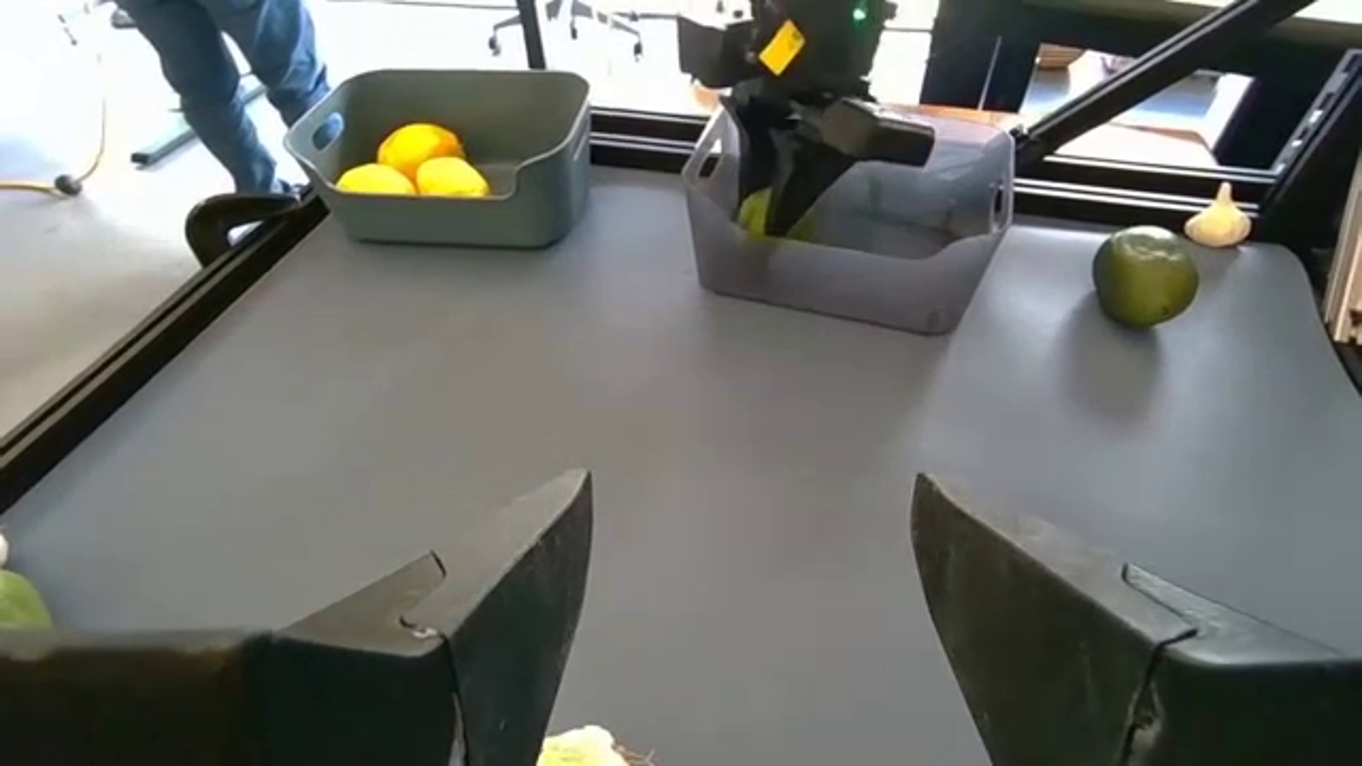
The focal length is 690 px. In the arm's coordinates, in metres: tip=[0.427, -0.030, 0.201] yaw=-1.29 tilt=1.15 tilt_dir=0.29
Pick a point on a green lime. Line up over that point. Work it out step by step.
Green lime: pixel (1145, 279)
Where the gripper would land: below the picture
Error right in the picture ≈ 0.263 m
Error up in the picture ≈ 0.279 m
Picture right, in the arm's axes = (cos(yaw), sin(yaw)) = (cos(-1.29), sin(-1.29)) = (0.277, -0.961)
Picture up, in the arm's axes = (-sin(yaw), cos(yaw)) = (0.961, 0.277)
Move = error right · picture right + error up · picture up = 0.263 · (0.277, -0.961) + 0.279 · (0.961, 0.277) = (0.341, -0.175) m
Target = tip + move = (0.427, -0.030) + (0.341, -0.175) = (0.768, -0.205) m
Distance to move = √(0.341² + (-0.175)²) = 0.383 m
Already lined up (within 0.02 m)? 0.383 ≥ 0.02, so no
